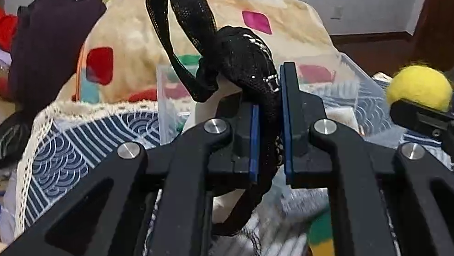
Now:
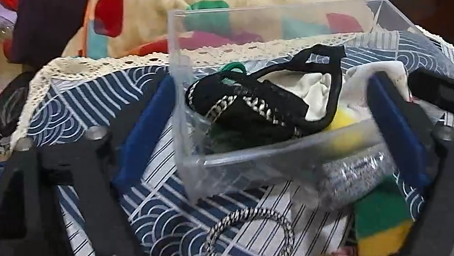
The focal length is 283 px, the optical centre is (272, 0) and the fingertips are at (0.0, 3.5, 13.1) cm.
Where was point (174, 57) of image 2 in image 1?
[161, 105]
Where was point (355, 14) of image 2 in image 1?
[327, 65]
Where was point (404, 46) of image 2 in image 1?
[363, 93]
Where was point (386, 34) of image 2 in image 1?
[347, 84]
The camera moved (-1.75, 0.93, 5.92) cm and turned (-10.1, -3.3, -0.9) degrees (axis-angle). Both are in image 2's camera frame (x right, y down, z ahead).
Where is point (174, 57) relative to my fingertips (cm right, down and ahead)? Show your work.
In image 1: (161, 105)
Lens distortion: too large to triangulate
Depth ≈ 21.1 cm
Right of the camera ≈ -7.7 cm
Down from the camera ≈ 4.5 cm
From the fingertips = (right, down, depth) - fingertips = (-7.7, 4.5, 21.1) - (0.0, 3.5, 13.1) = (-7.7, 1.0, 8.0) cm
If I closed now, would that point be between the fingertips? no
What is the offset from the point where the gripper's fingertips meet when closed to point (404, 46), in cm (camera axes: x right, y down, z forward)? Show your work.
In image 1: (363, 93)
Lens distortion: too large to triangulate
Depth ≈ 30.3 cm
Right of the camera ≈ 15.5 cm
Down from the camera ≈ 5.4 cm
From the fingertips = (right, down, depth) - fingertips = (15.5, 5.4, 30.3) - (0.0, 3.5, 13.1) = (15.5, 1.9, 17.2) cm
If I closed now, would that point be between the fingertips? no
